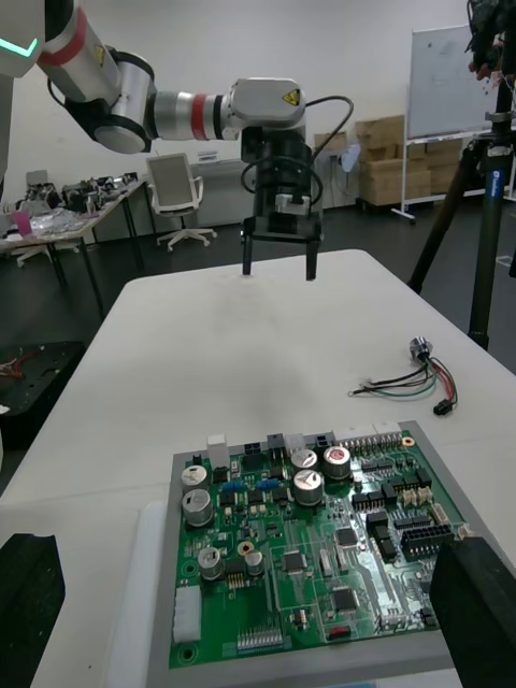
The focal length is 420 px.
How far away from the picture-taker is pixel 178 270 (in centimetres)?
400.7

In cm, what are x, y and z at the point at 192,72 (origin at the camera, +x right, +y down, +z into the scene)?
(-66.0, -304.5, 467.0)

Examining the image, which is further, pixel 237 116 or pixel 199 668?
pixel 237 116

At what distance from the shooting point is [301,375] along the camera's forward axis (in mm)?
688

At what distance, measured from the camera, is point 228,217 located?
5.334 metres

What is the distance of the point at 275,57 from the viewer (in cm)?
464.5

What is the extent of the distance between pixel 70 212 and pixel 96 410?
271.4cm

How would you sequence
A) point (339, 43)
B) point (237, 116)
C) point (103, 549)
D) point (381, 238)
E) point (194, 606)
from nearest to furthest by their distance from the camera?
point (194, 606)
point (103, 549)
point (237, 116)
point (381, 238)
point (339, 43)

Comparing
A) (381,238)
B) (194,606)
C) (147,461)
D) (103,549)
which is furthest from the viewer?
(381,238)

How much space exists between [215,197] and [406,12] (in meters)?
2.878

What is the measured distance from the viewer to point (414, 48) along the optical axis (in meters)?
4.072

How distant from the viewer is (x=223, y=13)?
4.469 metres

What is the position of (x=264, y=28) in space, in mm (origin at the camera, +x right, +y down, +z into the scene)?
(140, -3439, 4532)

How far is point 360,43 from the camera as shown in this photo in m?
4.642

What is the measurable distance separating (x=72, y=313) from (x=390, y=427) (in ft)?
10.961

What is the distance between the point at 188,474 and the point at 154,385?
449 mm

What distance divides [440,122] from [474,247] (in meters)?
1.685

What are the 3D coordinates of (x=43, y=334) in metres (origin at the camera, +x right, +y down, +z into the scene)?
(-1.472, -0.073, 2.970)

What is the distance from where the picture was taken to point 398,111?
16.238 feet

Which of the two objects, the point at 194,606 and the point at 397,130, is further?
the point at 397,130

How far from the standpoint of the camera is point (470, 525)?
0.241m

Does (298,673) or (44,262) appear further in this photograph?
(44,262)

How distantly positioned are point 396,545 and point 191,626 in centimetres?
11.9
